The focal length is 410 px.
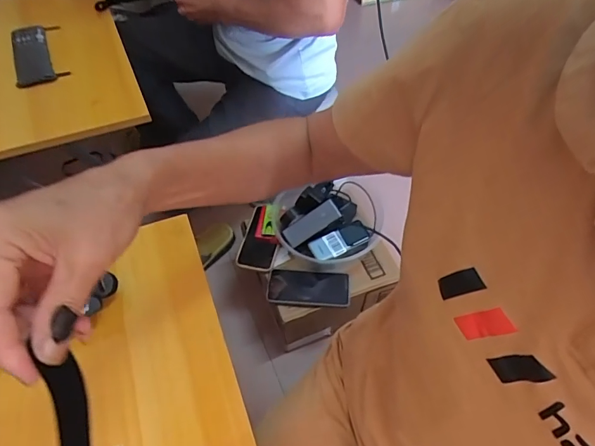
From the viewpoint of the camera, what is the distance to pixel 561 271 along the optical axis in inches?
7.55

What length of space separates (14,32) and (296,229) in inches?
25.28

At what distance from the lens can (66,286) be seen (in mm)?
211

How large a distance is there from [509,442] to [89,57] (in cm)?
80.7

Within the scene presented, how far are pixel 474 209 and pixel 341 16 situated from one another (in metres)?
0.620

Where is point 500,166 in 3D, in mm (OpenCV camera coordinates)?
(113, -32, 223)

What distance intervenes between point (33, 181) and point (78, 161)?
127 millimetres

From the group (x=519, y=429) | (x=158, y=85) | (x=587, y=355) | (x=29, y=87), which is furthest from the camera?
(x=158, y=85)

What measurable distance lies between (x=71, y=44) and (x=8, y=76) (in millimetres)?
117

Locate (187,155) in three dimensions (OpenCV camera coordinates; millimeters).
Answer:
(-77, -47, 289)

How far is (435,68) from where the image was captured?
242 mm

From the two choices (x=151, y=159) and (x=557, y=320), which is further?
(x=151, y=159)

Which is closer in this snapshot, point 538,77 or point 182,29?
point 538,77

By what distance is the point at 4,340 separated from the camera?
0.196m

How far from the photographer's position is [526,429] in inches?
8.92

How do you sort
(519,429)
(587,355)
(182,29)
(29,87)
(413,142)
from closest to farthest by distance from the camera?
(587,355), (519,429), (413,142), (29,87), (182,29)

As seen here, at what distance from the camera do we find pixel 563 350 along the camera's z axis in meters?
0.200

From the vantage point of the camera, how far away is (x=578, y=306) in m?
0.187

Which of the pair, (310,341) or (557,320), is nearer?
(557,320)

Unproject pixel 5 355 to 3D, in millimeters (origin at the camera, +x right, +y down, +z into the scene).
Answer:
(-137, 63, 197)

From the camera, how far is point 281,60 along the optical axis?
0.832 meters

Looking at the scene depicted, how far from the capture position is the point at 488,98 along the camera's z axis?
22.6 centimetres

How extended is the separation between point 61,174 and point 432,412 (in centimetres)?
125.3
